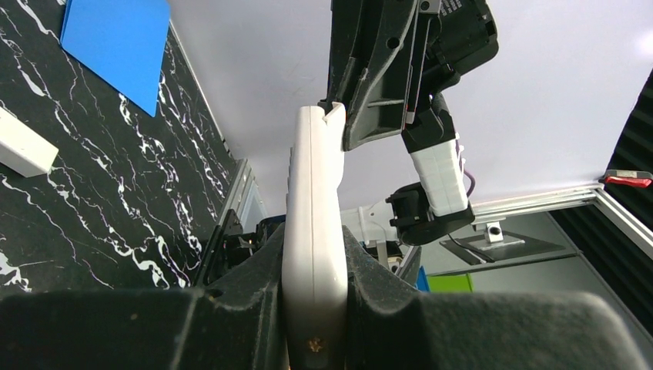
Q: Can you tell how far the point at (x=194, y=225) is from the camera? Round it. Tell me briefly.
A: The point at (x=194, y=225) is at a depth of 0.57 m.
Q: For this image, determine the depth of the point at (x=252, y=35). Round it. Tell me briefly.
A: The depth of the point at (x=252, y=35) is 0.68 m.
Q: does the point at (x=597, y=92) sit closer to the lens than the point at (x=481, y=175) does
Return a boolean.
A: True
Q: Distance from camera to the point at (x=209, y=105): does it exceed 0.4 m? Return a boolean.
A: True
